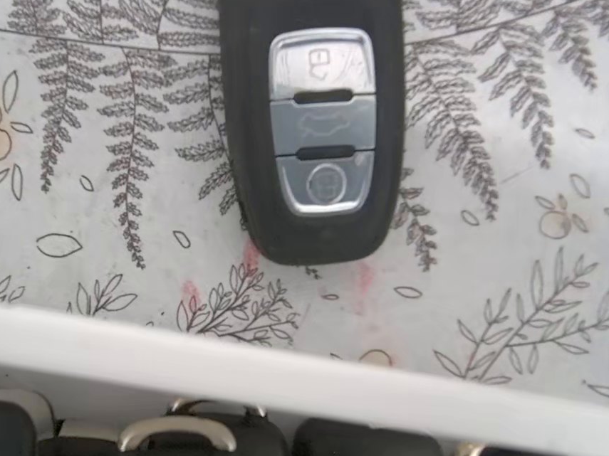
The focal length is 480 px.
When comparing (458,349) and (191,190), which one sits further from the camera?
(458,349)

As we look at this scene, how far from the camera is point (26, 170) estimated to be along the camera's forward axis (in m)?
0.101

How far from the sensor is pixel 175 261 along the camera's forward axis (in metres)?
0.112

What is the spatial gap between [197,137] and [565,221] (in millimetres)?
95

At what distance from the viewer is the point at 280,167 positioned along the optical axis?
0.348 ft

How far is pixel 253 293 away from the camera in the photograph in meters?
0.118

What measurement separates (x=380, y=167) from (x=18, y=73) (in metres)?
0.083

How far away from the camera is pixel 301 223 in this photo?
0.108 m

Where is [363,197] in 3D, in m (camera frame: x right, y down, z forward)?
(0.011, -0.006, 0.112)

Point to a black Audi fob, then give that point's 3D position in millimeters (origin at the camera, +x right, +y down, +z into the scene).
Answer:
(318, 100), at (2, -25, 109)

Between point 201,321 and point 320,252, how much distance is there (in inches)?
1.26

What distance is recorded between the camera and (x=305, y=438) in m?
0.107

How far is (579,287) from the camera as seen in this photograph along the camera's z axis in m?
0.146

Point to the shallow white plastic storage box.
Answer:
(139, 352)

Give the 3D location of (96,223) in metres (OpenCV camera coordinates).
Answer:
(-0.049, -0.001, 0.106)

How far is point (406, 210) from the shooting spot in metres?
0.131

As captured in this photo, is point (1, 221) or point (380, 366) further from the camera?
point (380, 366)

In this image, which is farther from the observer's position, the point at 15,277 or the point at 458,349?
the point at 458,349

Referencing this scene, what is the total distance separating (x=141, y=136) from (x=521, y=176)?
94 millimetres
